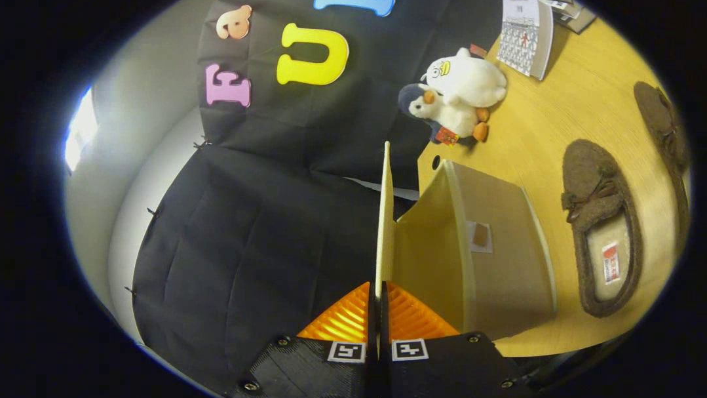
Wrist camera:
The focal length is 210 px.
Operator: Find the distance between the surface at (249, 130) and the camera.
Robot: 40.2 inches
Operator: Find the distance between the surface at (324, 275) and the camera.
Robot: 33.4 inches
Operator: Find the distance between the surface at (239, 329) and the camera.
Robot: 24.2 inches
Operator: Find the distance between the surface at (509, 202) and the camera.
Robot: 10.0 inches
